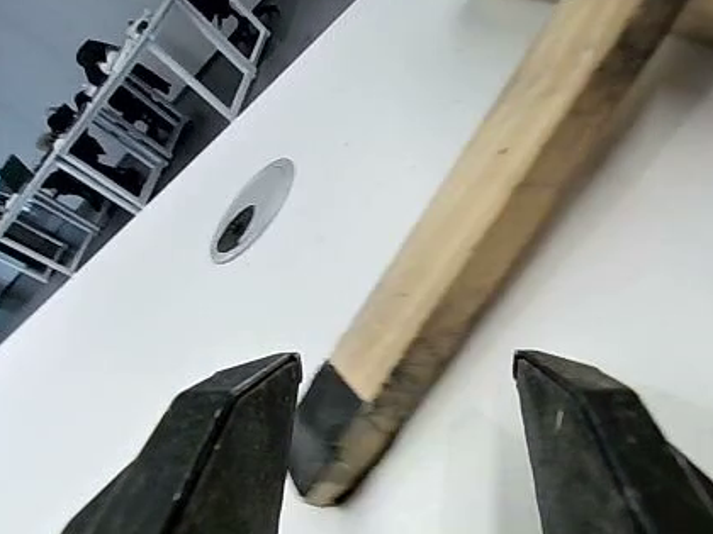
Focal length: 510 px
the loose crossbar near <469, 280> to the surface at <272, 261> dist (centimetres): 15.2
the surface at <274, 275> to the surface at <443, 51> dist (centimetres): 13.6
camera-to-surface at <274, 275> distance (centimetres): 25.8
